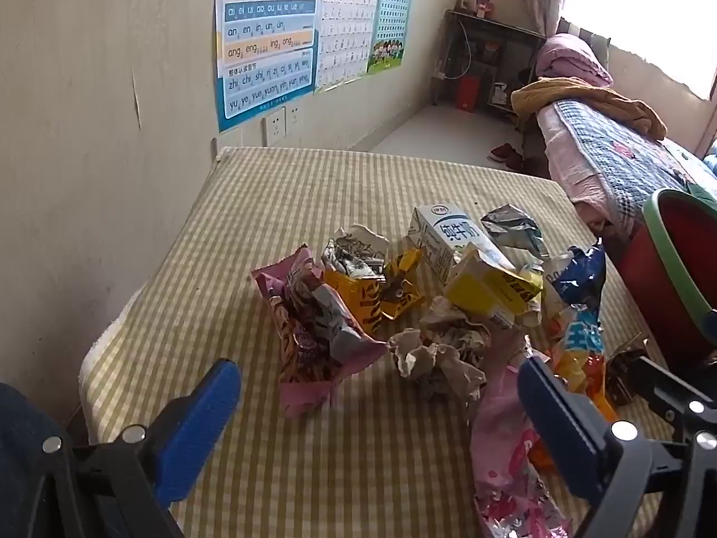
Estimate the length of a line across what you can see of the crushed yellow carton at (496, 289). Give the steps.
Real size: about 3.8 cm
Opposite edges: (484, 316), (507, 268)
Size in pixels = sqrt((507 - 484)^2 + (316 - 268)^2) = 53 px
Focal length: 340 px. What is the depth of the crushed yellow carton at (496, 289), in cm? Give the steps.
Depth = focal length * real size / size in pixels = 340 * 3.8 / 53 = 24.4 cm
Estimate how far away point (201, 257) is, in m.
0.306
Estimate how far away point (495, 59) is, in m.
2.108
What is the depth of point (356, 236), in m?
0.296
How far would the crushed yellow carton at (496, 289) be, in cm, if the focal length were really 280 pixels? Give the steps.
Depth = focal length * real size / size in pixels = 280 * 3.8 / 53 = 20.1 cm
